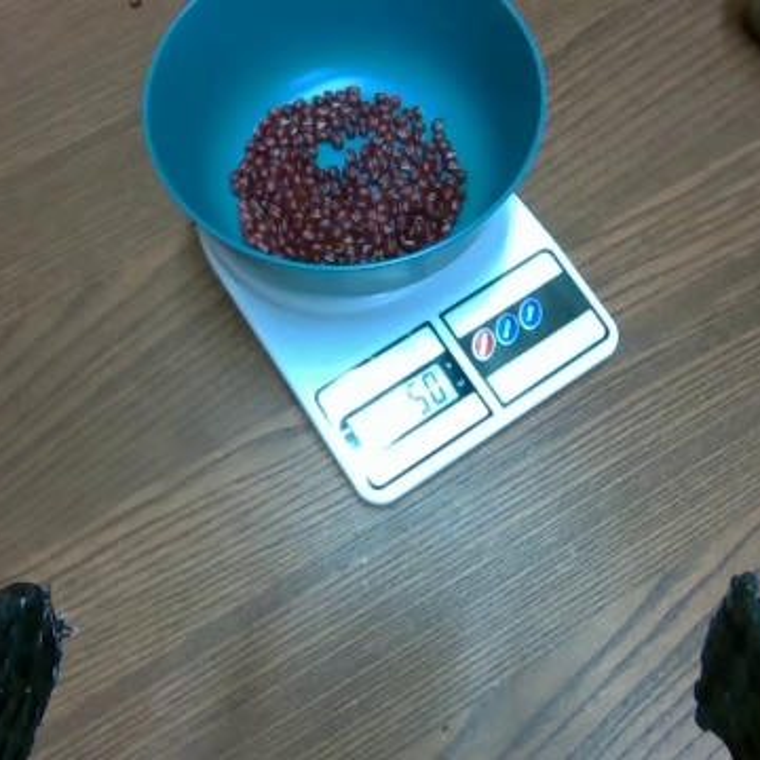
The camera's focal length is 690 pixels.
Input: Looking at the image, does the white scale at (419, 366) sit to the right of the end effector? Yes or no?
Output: yes
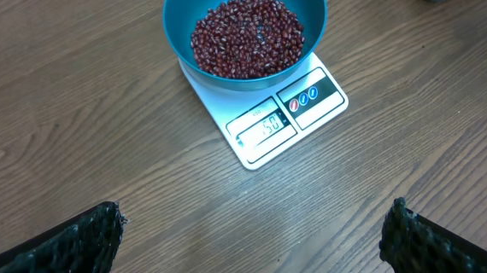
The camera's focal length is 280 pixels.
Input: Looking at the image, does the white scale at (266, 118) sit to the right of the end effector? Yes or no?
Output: yes
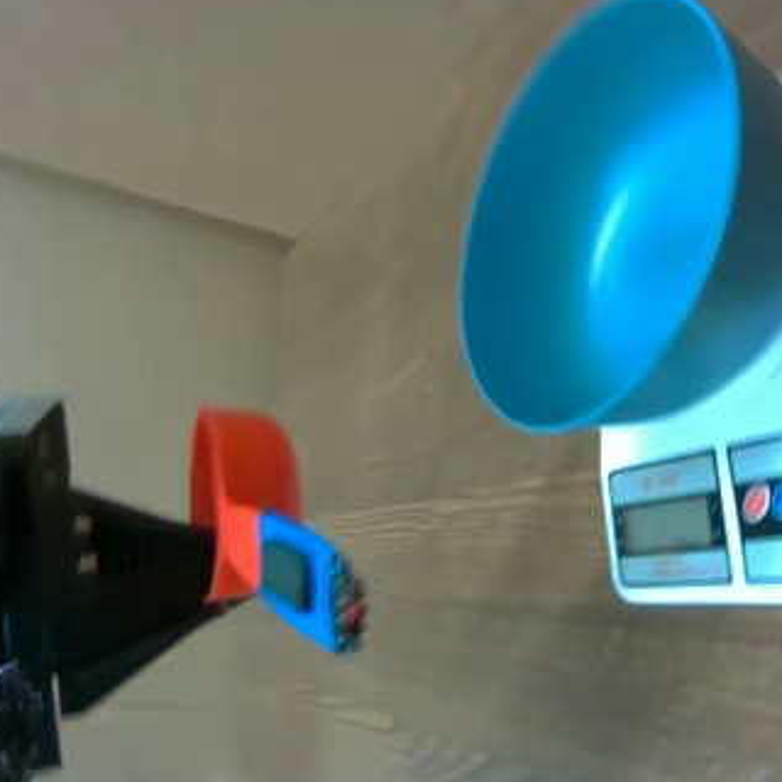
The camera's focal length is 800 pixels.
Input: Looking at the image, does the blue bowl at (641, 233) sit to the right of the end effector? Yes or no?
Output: yes
